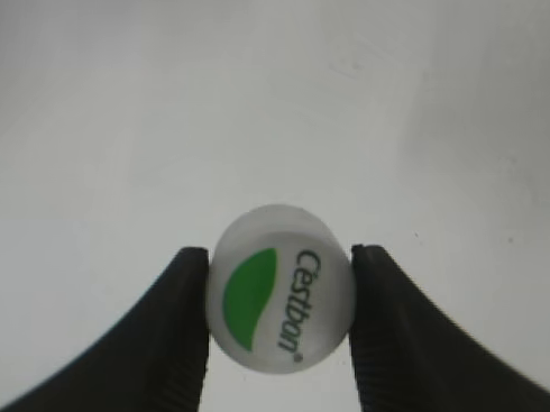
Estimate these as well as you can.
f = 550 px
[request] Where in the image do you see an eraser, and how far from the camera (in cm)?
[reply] I don't see the eraser anywhere in the frame.
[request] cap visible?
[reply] yes
